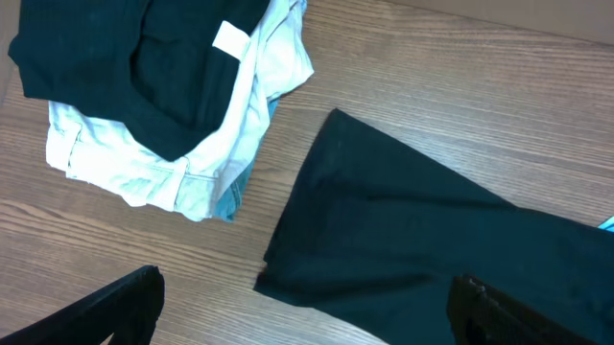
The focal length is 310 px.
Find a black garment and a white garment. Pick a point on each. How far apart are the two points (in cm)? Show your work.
Black garment: pixel (118, 57), depth ≈ 26.7 cm
White garment: pixel (94, 151), depth ≈ 33.5 cm
Gap in the image plane ≈ 10.2 cm
Depth gap = 33.5 - 26.7 = 6.8 cm
Distance = √(gap in the image plane² + depth gap²) = √(10.2² + 6.8²) = 12.3 cm
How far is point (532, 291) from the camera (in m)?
0.378
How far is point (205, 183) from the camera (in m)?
0.307
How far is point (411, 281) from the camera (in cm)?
38.5
